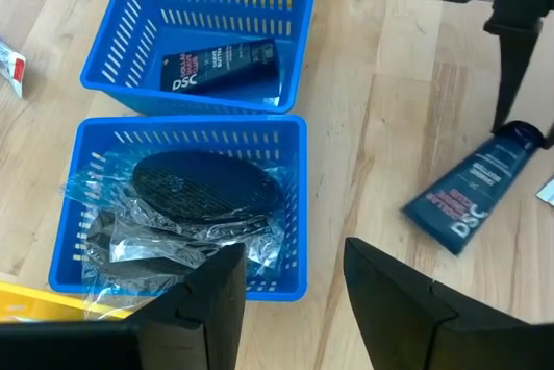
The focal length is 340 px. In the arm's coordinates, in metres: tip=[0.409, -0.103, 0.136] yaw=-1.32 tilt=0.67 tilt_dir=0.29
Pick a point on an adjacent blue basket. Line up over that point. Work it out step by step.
Adjacent blue basket: pixel (151, 29)
Going straight down, the gripper lands at: (285, 273)
Offset right in the image ≈ -0.113 m
Offset up in the image ≈ 0.213 m
Image right, in the arm's axes = (cos(yaw), sin(yaw)) = (cos(-1.32), sin(-1.32)) = (0.248, -0.969)
Image up, in the arm's axes = (-sin(yaw), cos(yaw)) = (0.969, 0.248)
Move = offset right × image right + offset up × image up = -0.113 × (0.248, -0.969) + 0.213 × (0.969, 0.248) = (0.178, 0.162) m
Goal = tip + move = (0.409, -0.103) + (0.178, 0.162) = (0.587, 0.059) m
Length of the move = √(0.178² + 0.162²) = 0.241 m
Lined up before the move (within 0.02 m)? 0.241 ≥ 0.02, so no
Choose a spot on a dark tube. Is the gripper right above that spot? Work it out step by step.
Dark tube: pixel (450, 210)
Going straight down, the gripper lands at: (285, 273)
Offset right in the image ≈ 0.113 m
Offset up in the image ≈ 0.042 m
Image right, in the arm's axes = (cos(yaw), sin(yaw)) = (cos(-1.32), sin(-1.32)) = (0.248, -0.969)
Image up, in the arm's axes = (-sin(yaw), cos(yaw)) = (0.969, 0.248)
Move = offset right × image right + offset up × image up = 0.113 × (0.248, -0.969) + 0.042 × (0.969, 0.248) = (0.069, -0.099) m
Goal = tip + move = (0.409, -0.103) + (0.069, -0.099) = (0.478, -0.202) m
Length of the move = √(0.069² + (-0.099)²) = 0.121 m
Lined up (within 0.02 m)? 0.121 ≥ 0.02, so no
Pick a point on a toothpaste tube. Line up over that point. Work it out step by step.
Toothpaste tube: pixel (5, 58)
Going straight down, the gripper lands at: (285, 273)
Offset right in the image ≈ -0.237 m
Offset up in the image ≈ 0.184 m
Image right, in the arm's axes = (cos(yaw), sin(yaw)) = (cos(-1.32), sin(-1.32)) = (0.248, -0.969)
Image up, in the arm's axes = (-sin(yaw), cos(yaw)) = (0.969, 0.248)
Move = offset right × image right + offset up × image up = -0.237 × (0.248, -0.969) + 0.184 × (0.969, 0.248) = (0.120, 0.275) m
Goal = tip + move = (0.409, -0.103) + (0.120, 0.275) = (0.529, 0.172) m
Length of the move = √(0.120² + 0.275²) = 0.300 m
Lined up before the move (within 0.02 m)? 0.300 ≥ 0.02, so no
